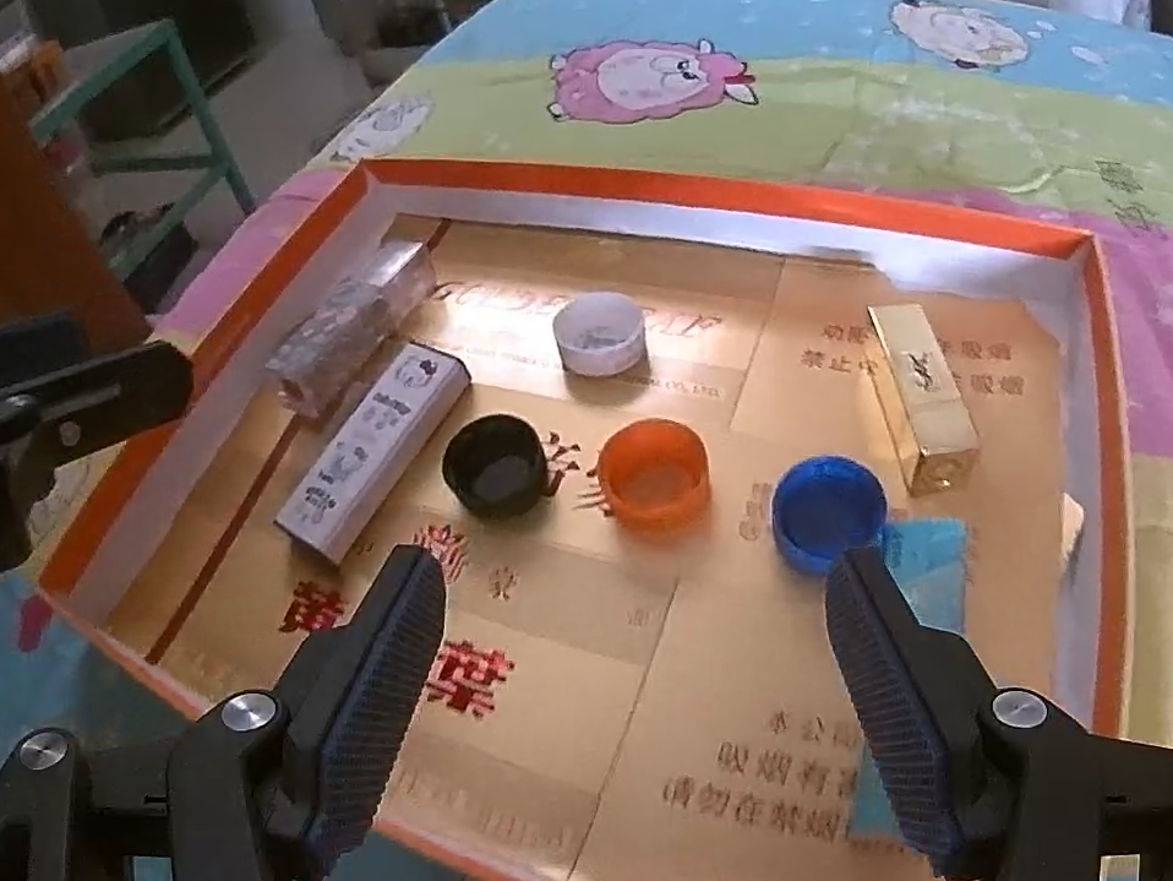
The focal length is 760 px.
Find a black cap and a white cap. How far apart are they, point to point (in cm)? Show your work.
Black cap: at (494, 465), depth ~ 21.7 cm
White cap: at (601, 333), depth ~ 24.5 cm
Gap across the image ~ 5.0 cm
Depth gap = 24.5 - 21.7 = 2.8 cm
Total distance = sqrt(gap across the image**2 + depth gap**2) = sqrt(5.0**2 + 2.8**2) = 5.7 cm
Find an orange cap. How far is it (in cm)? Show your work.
Pixel: (653, 474)
Edges: (647, 420), (660, 535)
Apparent span = sqrt((660 - 647)**2 + (535 - 420)**2) = 116 px
True span ~ 3.3 cm
Depth = focal length * true span / apparent span = 760 * 3.3 / 116 = 21.6 cm
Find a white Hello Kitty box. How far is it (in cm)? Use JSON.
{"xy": [375, 450], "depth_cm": 22.2}
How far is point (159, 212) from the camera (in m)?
1.419
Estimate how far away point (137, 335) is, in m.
0.310
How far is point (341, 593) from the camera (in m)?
0.205
